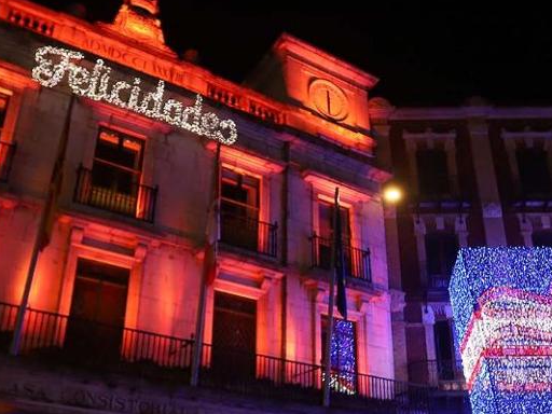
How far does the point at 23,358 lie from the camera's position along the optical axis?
13021 millimetres

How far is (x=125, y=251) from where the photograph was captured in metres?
16.4

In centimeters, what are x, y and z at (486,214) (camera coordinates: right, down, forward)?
(774, 29, 2362)

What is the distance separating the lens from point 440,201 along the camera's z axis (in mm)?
23767

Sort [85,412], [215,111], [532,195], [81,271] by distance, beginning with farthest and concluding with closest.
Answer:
[532,195] → [215,111] → [81,271] → [85,412]

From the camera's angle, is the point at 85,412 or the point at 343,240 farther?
the point at 343,240

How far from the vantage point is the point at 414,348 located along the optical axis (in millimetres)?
21545

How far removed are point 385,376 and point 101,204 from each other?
31.8 ft

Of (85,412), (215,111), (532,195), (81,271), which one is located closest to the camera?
(85,412)

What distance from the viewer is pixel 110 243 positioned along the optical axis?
16244 millimetres

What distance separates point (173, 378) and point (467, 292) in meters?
8.29

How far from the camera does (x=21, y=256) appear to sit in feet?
48.8

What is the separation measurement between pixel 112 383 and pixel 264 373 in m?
4.68

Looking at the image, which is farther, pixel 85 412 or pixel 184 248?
pixel 184 248

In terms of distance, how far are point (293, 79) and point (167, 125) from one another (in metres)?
5.82

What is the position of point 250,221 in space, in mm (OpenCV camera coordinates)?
(-808, 458, 19072)

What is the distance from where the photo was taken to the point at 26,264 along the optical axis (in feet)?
48.6

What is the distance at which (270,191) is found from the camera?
19897 millimetres

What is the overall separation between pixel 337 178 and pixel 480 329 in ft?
23.2

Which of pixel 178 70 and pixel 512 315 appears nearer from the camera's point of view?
pixel 512 315

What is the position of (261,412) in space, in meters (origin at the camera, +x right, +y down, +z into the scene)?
(-0.39, 5.06, 15.28)

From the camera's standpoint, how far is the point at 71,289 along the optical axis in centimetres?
1517

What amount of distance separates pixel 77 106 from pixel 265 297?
759 cm
